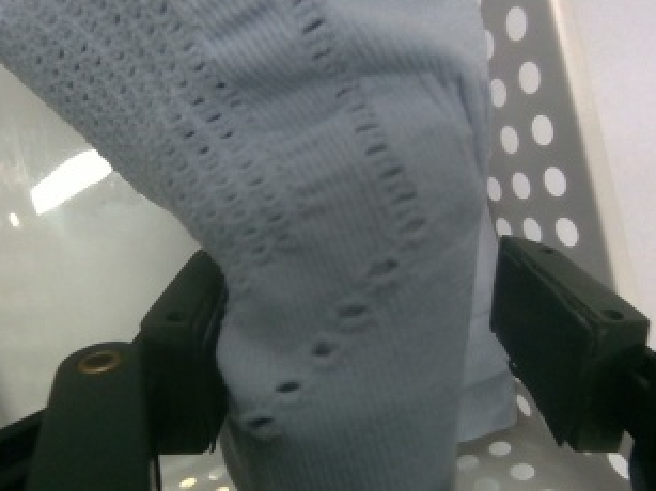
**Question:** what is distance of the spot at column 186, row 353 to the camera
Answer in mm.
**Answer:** 69

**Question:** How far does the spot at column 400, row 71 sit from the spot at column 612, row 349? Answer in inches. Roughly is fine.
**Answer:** 2

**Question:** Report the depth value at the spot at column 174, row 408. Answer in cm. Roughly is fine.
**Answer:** 7

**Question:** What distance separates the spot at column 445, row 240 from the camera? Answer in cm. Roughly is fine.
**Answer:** 7

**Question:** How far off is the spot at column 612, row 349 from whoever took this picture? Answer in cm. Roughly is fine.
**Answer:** 7

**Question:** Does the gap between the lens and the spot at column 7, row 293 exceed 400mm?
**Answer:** no

